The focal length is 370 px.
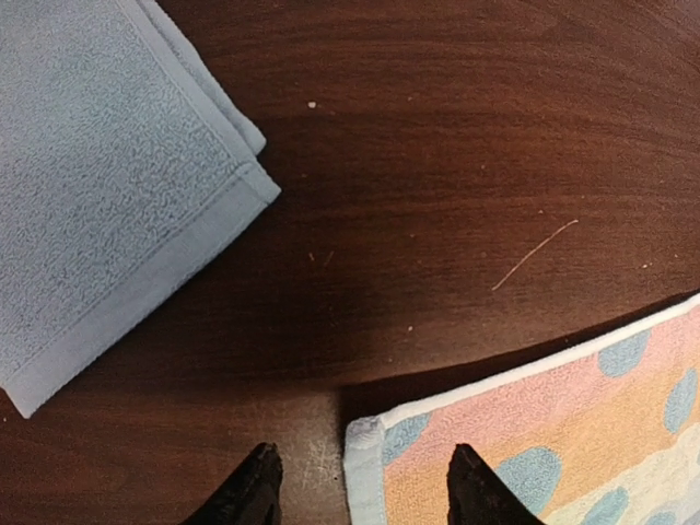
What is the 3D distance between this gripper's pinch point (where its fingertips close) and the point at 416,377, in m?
0.050

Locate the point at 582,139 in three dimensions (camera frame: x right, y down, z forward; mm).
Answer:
(106, -64, 145)

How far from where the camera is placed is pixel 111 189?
0.358 feet

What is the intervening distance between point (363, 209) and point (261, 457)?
0.088 meters

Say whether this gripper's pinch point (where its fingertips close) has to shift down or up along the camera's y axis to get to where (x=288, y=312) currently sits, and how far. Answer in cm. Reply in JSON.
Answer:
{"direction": "up", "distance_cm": 3.9}

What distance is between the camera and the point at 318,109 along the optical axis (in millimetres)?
126

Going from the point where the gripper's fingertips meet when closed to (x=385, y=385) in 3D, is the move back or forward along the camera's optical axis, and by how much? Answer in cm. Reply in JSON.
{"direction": "forward", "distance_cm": 4.2}

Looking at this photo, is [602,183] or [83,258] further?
[602,183]

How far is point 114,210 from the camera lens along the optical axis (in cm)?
11.0

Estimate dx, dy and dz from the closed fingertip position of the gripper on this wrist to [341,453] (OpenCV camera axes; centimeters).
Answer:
(-0.8, 1.8, 4.0)

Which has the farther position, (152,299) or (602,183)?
(602,183)

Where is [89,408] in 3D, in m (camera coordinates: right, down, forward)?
(-0.111, 0.055, 0.117)

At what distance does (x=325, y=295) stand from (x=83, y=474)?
5.49 inches

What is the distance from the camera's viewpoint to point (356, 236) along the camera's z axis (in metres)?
0.130

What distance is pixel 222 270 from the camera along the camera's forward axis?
0.124 metres

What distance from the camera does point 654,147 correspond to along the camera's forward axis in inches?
6.08

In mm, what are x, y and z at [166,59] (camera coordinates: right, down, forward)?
(-73, -81, 110)

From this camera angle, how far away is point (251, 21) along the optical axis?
0.119 metres

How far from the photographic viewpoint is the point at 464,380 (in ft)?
0.461

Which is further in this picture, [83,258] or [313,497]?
[313,497]

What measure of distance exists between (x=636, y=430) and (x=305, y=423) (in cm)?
18.9

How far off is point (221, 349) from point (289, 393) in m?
0.030

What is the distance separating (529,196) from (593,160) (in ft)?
0.152

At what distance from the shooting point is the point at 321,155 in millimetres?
127

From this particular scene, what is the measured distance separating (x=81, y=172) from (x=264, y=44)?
0.279ft
